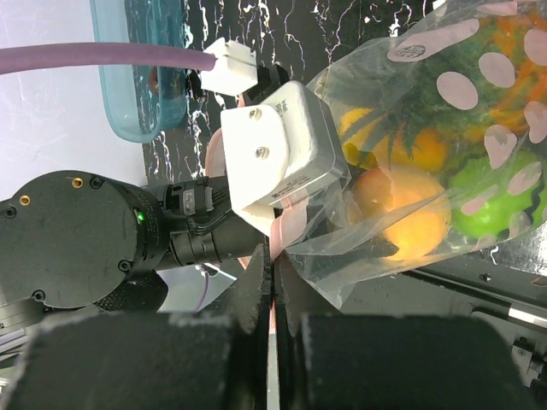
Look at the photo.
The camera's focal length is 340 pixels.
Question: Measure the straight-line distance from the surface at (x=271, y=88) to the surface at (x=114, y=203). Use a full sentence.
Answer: The distance separating the surface at (x=271, y=88) and the surface at (x=114, y=203) is roughly 0.084 m.

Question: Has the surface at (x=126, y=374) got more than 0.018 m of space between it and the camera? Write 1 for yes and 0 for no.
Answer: 1

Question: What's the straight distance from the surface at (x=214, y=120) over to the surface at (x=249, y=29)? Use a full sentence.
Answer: From the surface at (x=214, y=120) to the surface at (x=249, y=29) it is 0.169 m.

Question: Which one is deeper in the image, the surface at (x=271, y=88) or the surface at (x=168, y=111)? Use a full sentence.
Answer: Seen from the camera, of the surface at (x=168, y=111) and the surface at (x=271, y=88) the further one is the surface at (x=168, y=111).

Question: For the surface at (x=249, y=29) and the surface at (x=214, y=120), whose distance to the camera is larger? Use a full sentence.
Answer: Comparing the surface at (x=214, y=120) and the surface at (x=249, y=29), the more distant object is the surface at (x=214, y=120).

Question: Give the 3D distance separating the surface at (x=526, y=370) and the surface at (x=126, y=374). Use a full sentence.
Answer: The segment joining the surface at (x=526, y=370) and the surface at (x=126, y=374) has a length of 0.434 m.

